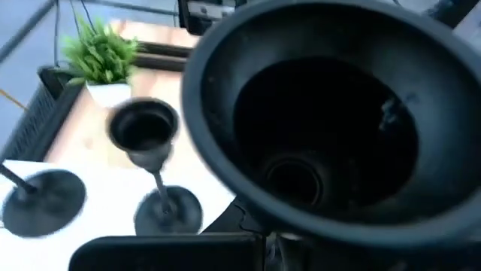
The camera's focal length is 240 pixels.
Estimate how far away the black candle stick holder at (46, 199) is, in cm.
24.8
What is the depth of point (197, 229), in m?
0.244
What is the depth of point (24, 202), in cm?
23.6
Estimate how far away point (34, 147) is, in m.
0.410
